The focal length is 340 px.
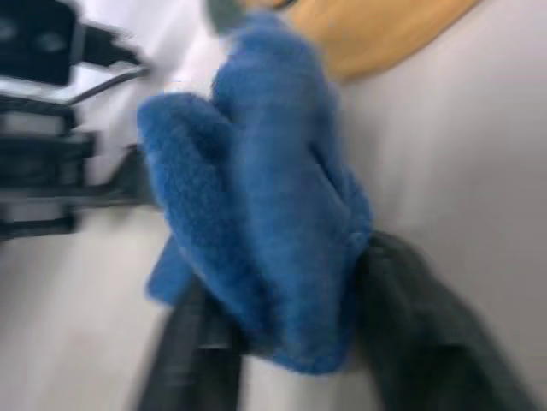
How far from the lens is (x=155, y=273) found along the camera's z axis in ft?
0.27

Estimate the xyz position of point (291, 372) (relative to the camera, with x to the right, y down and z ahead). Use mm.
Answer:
(6, 40, 80)

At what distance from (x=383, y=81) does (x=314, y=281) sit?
9.0cm

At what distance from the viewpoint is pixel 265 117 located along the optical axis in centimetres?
6.5

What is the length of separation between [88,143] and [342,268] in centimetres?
14.6

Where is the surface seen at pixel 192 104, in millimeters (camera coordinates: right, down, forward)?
(-15, -20, 65)

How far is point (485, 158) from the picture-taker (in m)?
0.09

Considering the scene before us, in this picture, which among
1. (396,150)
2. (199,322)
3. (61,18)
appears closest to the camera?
(199,322)

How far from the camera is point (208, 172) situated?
0.06m

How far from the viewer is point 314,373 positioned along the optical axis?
76 mm

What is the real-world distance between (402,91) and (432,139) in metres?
0.02

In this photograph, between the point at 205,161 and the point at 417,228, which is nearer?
the point at 205,161

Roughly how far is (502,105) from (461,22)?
0.04 metres

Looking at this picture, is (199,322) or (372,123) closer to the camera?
(199,322)

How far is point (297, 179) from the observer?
0.204ft

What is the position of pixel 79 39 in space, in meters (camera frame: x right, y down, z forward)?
(-0.095, -0.083, 0.166)

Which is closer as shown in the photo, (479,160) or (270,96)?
(270,96)

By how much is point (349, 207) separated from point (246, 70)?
4.0 centimetres

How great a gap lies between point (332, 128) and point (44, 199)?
0.14 m

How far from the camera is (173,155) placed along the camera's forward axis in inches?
2.40

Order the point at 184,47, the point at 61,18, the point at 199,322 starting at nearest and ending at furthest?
the point at 199,322 → the point at 61,18 → the point at 184,47

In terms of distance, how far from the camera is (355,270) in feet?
0.26

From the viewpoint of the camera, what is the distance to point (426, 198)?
0.323 ft
